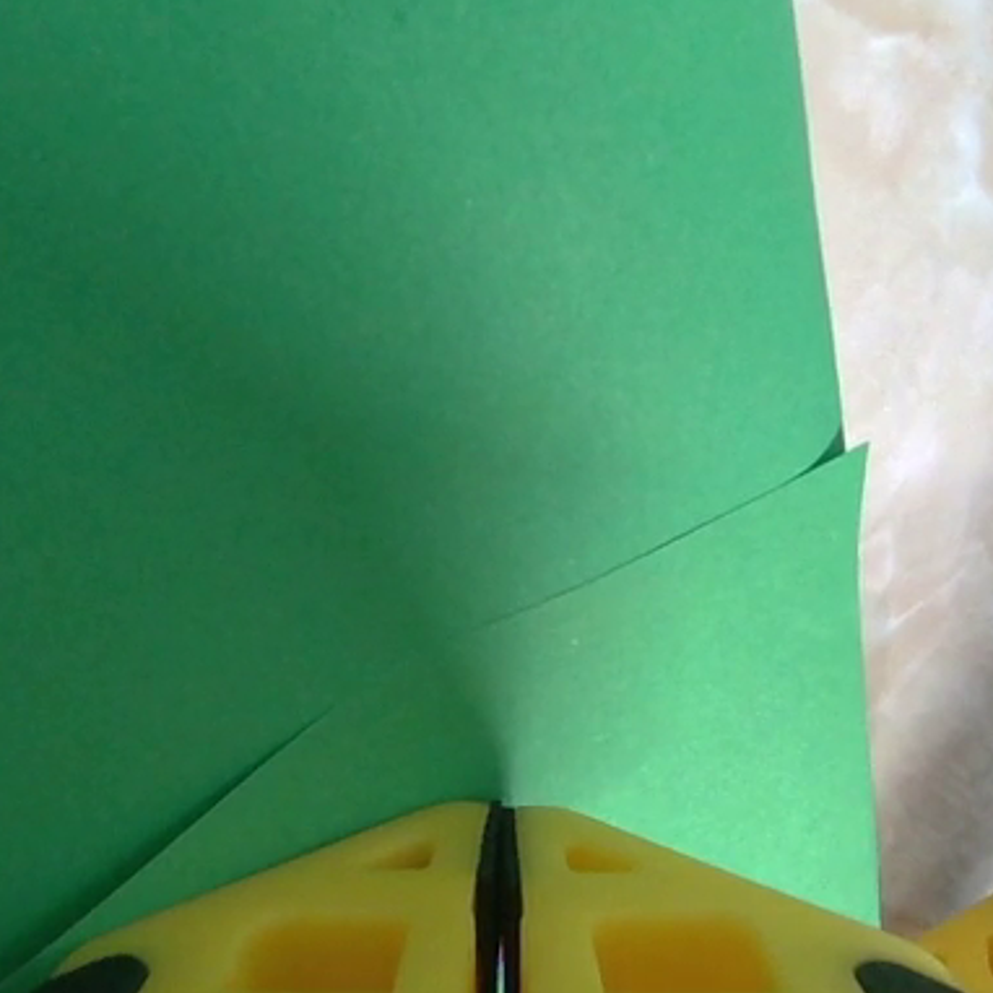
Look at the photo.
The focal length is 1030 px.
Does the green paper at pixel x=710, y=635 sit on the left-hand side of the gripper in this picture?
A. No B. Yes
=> A. No
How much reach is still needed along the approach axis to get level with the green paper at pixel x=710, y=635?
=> 1.9 cm
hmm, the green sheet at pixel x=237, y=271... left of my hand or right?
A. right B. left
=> B. left
